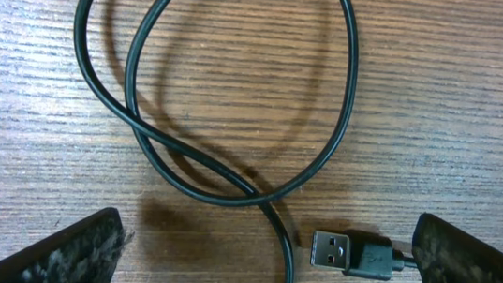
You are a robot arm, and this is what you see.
What is the up/down distance the TCP must travel in the tool frame to align with the connector at pixel (356, 251)? Measure in cm.

Roughly 2.0 cm down.

How far left or right should I steer the arm to line up with the connector at pixel (356, 251)? Measure in cm.

For the connector at pixel (356, 251): 3.2 cm to the right.

How far is the connector at pixel (356, 251) from me, looking through this camera? Measure in cm.

Close to 11.0 cm.

